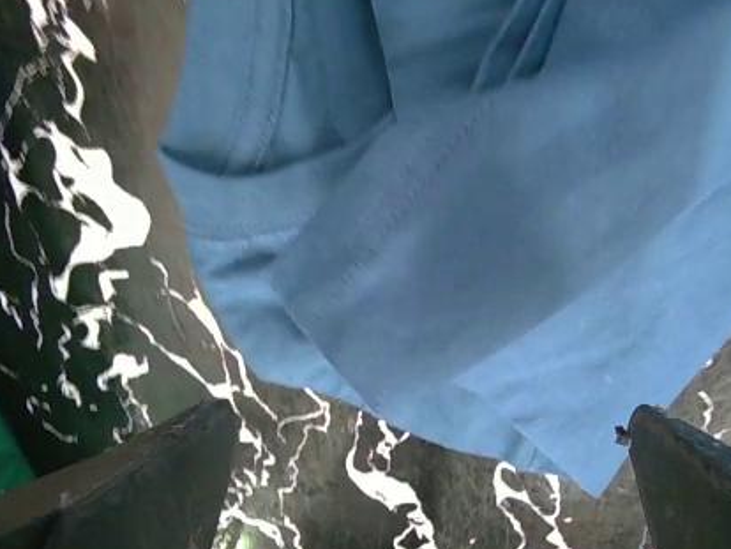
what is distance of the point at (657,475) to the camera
about 0.125 meters
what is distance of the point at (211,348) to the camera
about 0.236 meters
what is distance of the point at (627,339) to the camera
about 0.184 meters
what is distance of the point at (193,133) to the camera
about 0.195 meters
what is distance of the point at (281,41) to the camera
about 0.179 meters
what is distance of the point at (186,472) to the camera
about 0.124 meters
